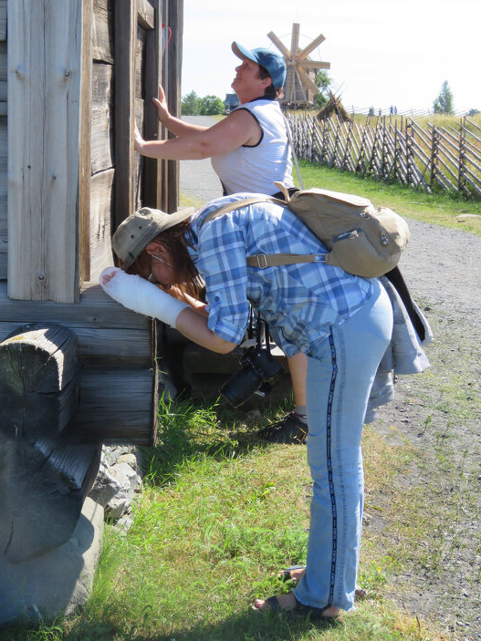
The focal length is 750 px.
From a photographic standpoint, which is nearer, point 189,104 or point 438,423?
point 438,423

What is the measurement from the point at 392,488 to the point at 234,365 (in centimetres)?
141

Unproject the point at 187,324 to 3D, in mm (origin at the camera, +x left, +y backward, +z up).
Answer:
(172, -2432, -12)

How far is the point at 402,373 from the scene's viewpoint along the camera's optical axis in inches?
105

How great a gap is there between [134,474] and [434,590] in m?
1.43

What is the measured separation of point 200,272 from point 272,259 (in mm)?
245

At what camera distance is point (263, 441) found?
14.1 ft

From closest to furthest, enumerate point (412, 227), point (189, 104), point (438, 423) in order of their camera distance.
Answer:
1. point (438, 423)
2. point (412, 227)
3. point (189, 104)

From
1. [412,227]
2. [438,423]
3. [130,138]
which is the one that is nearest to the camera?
[130,138]

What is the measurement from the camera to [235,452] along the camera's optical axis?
4149 mm

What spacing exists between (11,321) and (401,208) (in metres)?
14.0

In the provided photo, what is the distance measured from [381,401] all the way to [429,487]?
134cm

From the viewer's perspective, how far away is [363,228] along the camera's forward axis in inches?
93.8

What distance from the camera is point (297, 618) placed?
2682 millimetres

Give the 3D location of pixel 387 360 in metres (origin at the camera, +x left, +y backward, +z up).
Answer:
(-0.53, -2.71, -0.15)

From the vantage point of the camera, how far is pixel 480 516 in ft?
11.8

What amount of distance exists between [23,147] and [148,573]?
1.65 metres

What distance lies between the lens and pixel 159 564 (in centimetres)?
299

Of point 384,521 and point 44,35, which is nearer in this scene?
point 44,35

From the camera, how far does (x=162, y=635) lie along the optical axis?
256 centimetres

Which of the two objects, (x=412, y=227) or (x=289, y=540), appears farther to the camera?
(x=412, y=227)

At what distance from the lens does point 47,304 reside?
263 cm

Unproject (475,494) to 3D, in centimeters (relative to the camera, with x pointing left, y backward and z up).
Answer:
(-120, -382, -89)
